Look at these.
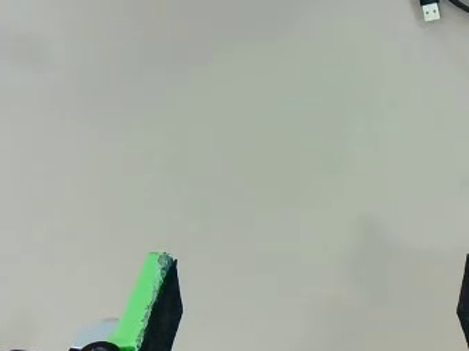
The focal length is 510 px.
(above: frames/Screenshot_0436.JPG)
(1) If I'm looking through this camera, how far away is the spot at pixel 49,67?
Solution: Close to 0.353 metres.
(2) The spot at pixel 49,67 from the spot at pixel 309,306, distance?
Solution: Best guess: 0.261 metres.
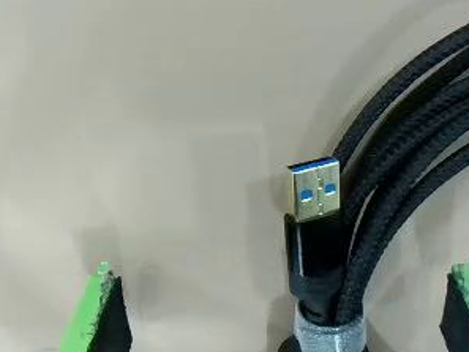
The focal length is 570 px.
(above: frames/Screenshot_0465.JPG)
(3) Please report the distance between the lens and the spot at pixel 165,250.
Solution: It's roughly 0.154 metres from the lens.
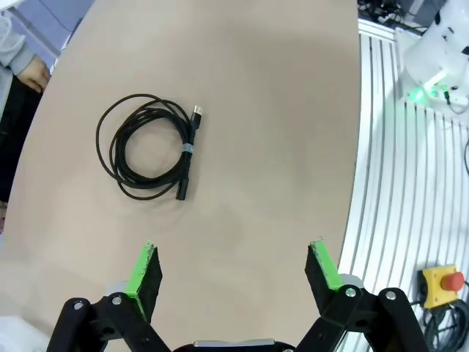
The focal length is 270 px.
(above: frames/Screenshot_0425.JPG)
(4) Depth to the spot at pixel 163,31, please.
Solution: I'd estimate 0.425 metres.
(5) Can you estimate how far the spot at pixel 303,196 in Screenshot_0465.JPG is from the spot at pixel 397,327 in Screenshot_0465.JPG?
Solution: Roughly 0.063 metres.
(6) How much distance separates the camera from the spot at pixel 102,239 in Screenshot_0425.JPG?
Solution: Roughly 0.363 metres from the viewpoint.
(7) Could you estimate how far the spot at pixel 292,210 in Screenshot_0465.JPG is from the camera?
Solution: The spot at pixel 292,210 in Screenshot_0465.JPG sits about 0.130 metres away.
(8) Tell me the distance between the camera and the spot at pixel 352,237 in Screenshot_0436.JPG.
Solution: About 0.365 metres.
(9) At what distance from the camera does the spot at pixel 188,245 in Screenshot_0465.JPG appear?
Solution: 0.153 metres.
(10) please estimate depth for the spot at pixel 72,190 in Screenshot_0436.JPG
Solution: It's roughly 0.363 metres from the lens.
